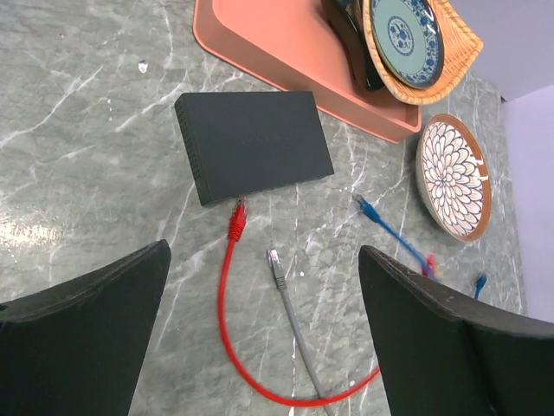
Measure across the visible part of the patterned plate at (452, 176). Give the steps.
True size: about 20.2 cm
Edges: (437, 115), (468, 241)
Apparent size = sqrt((468 - 437)^2 + (241 - 115)^2) = 130 px
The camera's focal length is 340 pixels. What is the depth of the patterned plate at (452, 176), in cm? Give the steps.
Distance = focal length * true size / apparent size = 340 * 20.2 / 130 = 52.8 cm
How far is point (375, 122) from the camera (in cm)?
45.3
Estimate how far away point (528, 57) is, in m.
0.67
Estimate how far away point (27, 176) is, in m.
0.24
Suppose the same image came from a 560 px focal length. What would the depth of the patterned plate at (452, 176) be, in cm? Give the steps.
Distance = focal length * true size / apparent size = 560 * 20.2 / 130 = 87.0 cm
